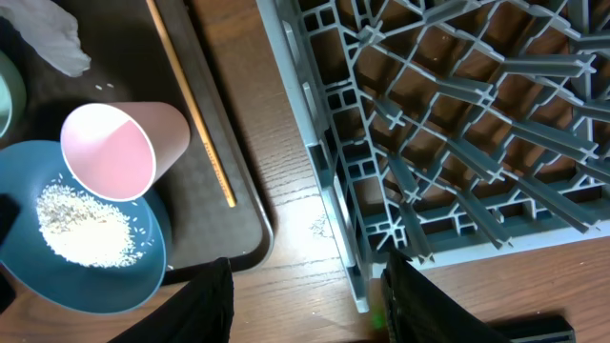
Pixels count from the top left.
Query: Lateral offset, tool tip to the pale pink cup? Round it.
Result: 17 centimeters left.
Query: fingertips—the black tray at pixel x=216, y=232 distance? Round it.
Result: 27 centimeters.
Query: How much reach is still needed along the approach axis to get level with the pale pink cup? Round it.
Result: 20 centimeters.
